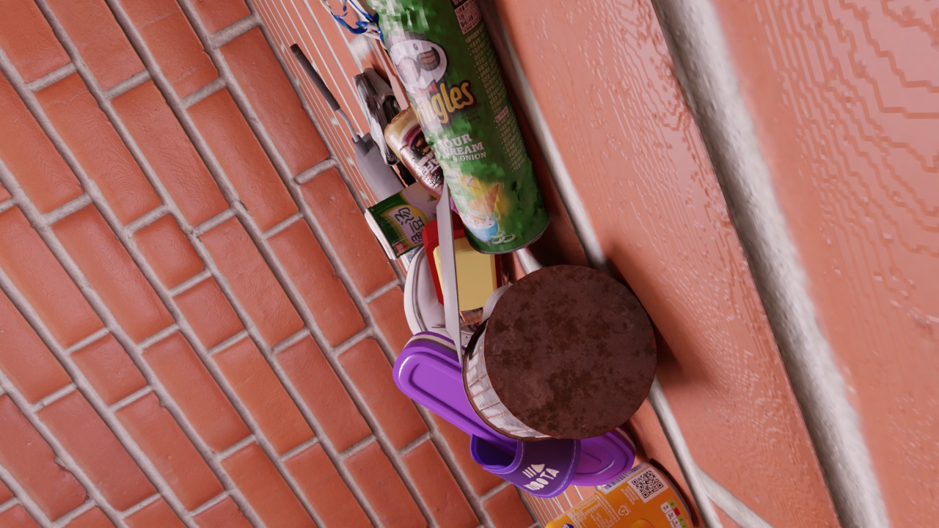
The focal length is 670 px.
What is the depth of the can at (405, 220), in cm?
77.9
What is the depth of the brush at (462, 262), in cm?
78.9
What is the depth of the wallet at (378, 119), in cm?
91.6
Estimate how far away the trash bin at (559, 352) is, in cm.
56.7
